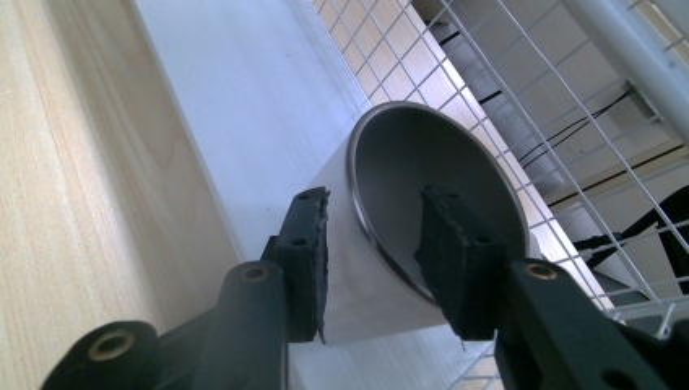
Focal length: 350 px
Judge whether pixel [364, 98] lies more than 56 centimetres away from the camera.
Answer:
no
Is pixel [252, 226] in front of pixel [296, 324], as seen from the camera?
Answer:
no
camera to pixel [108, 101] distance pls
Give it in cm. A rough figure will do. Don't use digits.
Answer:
twenty-one centimetres
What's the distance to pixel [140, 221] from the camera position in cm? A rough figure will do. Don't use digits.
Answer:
nineteen centimetres
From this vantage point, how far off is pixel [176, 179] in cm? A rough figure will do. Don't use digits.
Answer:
twenty-one centimetres
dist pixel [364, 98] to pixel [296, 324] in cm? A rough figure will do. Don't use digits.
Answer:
twenty-five centimetres
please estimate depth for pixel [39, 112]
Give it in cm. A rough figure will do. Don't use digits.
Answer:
nineteen centimetres
